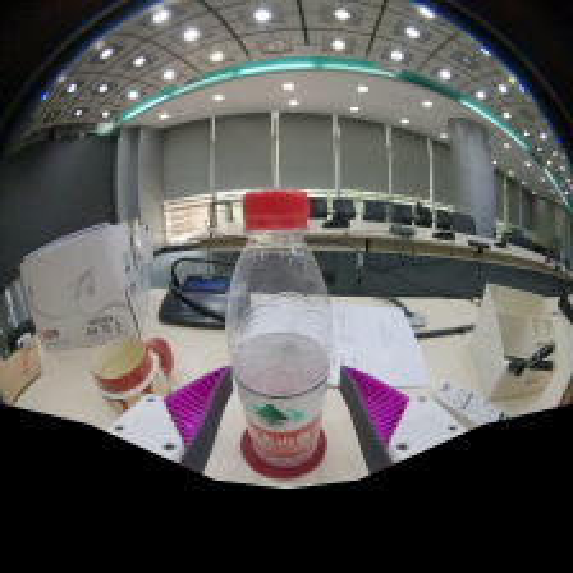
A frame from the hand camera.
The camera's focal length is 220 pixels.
Q1. If the arm must grab whichever item is horizontally nearer the left edge of the image, which does it take, the cup or the red cap @ [267, 211]?
A1. the cup

Q2. Would a gripper moving from the cup to the bottle @ [280, 321] need to go rightward in the frame?
A2. yes

Q3. Suppose a cable pulls the red cap @ [267, 211] and the cup toward the lens at the same speed. Does the red cap @ [267, 211] arrive first?
A3. yes

Q4. After spinning the image a full circle, would the white box @ [101, 287] lie left or right of centre?
A4. left

